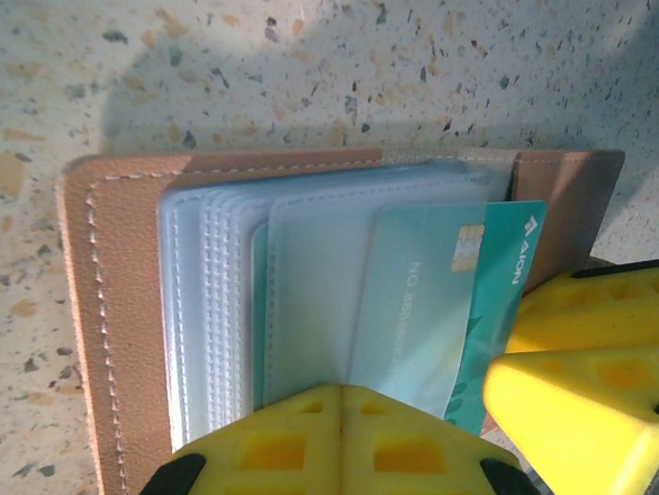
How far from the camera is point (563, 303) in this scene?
0.433 ft

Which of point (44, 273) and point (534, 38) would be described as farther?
point (534, 38)

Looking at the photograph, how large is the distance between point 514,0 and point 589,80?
52 mm

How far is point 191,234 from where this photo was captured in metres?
0.07

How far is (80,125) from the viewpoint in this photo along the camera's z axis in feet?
0.20

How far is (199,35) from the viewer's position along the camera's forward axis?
2.60 inches

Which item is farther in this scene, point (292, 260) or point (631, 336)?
point (631, 336)

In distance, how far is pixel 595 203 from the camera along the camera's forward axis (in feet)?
0.48

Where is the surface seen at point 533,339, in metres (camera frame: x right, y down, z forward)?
(0.059, 0.026, 0.125)

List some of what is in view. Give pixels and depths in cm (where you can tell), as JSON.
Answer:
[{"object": "teal credit card", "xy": [459, 306], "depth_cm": 10.6}, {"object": "card holder", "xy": [110, 317], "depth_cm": 6.8}, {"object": "clear sleeve", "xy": [301, 284]}]

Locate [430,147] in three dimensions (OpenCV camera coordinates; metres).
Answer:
(0.024, -0.024, 0.105)

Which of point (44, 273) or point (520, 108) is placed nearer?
point (44, 273)

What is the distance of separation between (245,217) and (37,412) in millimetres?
47

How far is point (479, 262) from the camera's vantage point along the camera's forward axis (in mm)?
105

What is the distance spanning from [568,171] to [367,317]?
82 mm

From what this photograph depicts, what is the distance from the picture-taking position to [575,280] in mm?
138

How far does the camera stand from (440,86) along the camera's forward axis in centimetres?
9.9

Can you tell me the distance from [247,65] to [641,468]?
0.10 m
